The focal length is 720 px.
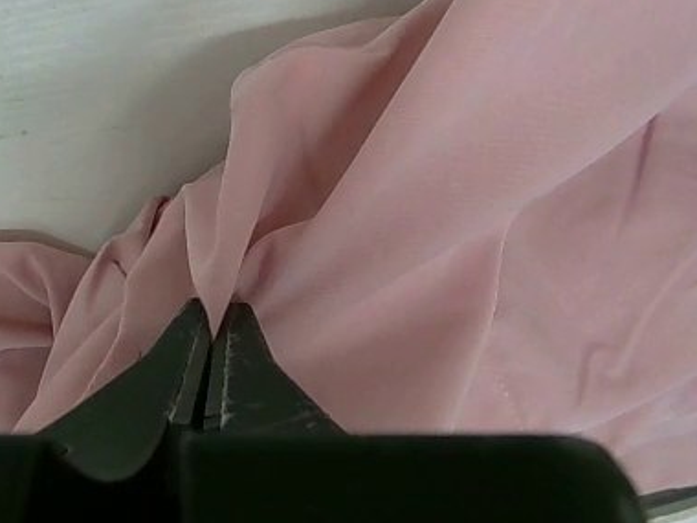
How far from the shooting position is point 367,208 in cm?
18.9

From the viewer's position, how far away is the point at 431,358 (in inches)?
8.41

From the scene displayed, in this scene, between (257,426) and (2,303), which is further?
(2,303)

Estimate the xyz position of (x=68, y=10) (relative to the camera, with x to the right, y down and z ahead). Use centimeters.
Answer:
(-7.7, -6.9, 18.7)

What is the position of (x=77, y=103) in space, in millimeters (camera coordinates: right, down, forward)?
(-80, -47, 203)

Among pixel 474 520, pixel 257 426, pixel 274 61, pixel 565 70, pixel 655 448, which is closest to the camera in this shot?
pixel 474 520

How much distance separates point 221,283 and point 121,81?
0.08 m

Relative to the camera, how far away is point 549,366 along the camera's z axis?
0.28m

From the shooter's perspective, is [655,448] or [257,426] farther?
[655,448]

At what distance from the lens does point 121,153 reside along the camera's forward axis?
0.22 metres

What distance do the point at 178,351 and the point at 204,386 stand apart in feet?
0.04

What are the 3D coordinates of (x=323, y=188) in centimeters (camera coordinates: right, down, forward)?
(-0.7, -2.0, 19.9)

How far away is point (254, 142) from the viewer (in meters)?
0.18

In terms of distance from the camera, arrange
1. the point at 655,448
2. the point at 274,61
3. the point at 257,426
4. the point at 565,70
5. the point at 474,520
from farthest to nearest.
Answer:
the point at 655,448 > the point at 565,70 > the point at 274,61 > the point at 257,426 > the point at 474,520

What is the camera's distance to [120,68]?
20.1cm

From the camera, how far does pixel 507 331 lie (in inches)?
10.61

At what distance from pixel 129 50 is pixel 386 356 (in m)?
0.11

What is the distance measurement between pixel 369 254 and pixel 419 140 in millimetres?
32

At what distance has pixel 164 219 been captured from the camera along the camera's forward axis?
0.21m

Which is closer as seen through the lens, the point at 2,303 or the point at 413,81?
the point at 413,81

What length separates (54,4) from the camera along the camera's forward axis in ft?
0.61

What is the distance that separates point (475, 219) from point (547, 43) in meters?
0.05
